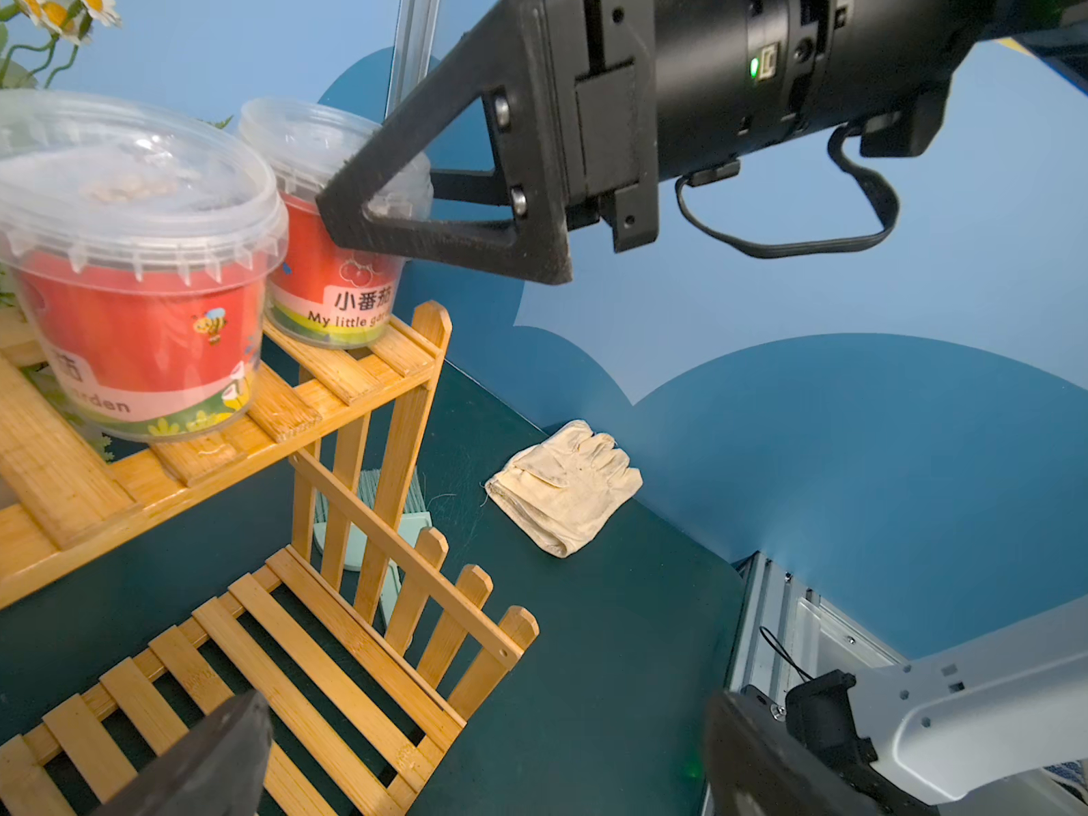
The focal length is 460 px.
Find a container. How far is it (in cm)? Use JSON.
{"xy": [127, 208], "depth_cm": 10.4}
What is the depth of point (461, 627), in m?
0.304
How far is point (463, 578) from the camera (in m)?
0.278
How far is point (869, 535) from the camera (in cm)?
55.1
